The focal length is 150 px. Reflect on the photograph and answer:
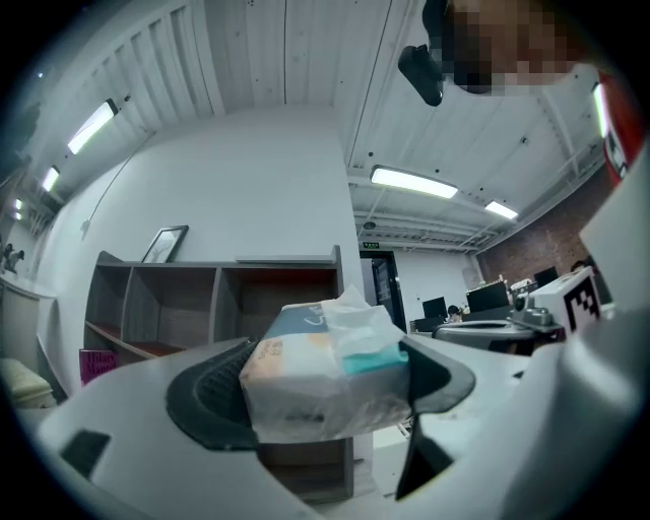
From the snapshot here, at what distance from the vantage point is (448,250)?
349.5 cm

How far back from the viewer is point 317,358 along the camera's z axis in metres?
0.080

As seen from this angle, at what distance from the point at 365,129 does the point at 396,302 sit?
118.75 inches

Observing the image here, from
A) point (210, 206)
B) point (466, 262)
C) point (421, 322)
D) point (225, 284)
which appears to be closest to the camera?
point (225, 284)

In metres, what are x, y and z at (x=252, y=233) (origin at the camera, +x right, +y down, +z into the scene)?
(-0.243, -0.087, 0.469)

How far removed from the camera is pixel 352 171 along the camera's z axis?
1.707 meters

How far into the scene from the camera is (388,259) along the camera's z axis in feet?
10.825

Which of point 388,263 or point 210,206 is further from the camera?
point 388,263

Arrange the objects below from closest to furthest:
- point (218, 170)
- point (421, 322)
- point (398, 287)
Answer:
point (218, 170), point (421, 322), point (398, 287)

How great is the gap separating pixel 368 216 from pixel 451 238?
2.452m

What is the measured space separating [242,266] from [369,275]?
11.607 ft

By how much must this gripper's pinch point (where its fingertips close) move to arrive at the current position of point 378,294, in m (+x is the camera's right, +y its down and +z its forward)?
(1.224, 0.769, 3.374)

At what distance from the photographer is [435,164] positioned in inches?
61.00

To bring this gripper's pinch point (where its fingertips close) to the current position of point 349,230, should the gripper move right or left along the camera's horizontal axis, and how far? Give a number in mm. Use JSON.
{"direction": "right", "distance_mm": 72}

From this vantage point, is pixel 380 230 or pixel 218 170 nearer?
pixel 218 170

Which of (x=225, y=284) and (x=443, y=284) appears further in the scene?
(x=443, y=284)

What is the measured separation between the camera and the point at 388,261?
3.289m

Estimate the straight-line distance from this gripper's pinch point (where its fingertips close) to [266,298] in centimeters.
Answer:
33.9

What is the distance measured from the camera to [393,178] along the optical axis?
1.362 meters

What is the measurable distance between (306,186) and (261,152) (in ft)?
1.188

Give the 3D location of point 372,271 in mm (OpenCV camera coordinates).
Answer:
(1113, 297, 3625)

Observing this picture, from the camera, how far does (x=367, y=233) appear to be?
2.880m

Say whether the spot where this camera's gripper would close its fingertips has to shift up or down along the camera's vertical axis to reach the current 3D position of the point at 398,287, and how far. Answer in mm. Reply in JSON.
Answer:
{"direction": "down", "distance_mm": 546}

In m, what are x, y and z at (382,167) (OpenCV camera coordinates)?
(0.532, -0.883, 1.282)

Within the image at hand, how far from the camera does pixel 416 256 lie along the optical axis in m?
3.322

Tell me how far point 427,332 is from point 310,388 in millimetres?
2968

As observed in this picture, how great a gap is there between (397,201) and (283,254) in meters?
2.303
